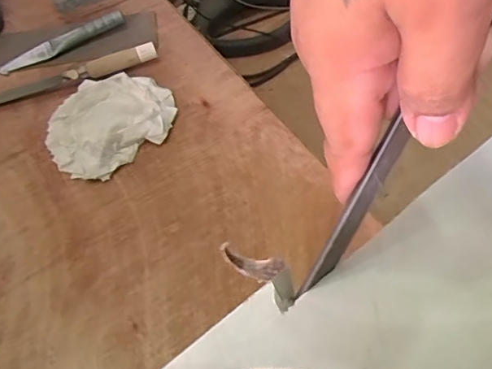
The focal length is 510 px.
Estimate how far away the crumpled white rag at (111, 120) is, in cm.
71.8
